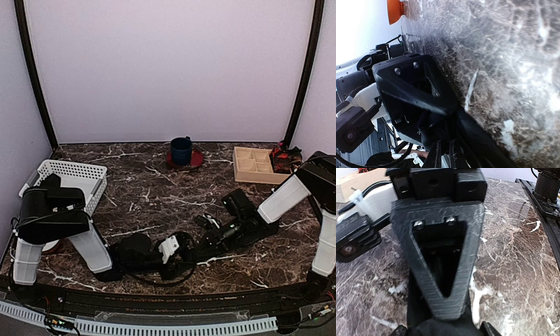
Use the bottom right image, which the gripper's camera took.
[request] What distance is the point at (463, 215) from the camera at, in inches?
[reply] It's about 3.6in away.
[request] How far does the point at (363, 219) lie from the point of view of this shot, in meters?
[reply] Close to 0.109m.
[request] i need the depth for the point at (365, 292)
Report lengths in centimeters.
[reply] The camera is 12.0cm from the point at (365, 292).
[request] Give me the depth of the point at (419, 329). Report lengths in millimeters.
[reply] It's about 80mm away.
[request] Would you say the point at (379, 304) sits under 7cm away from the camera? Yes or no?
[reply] No
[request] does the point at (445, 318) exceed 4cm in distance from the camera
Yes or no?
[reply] Yes
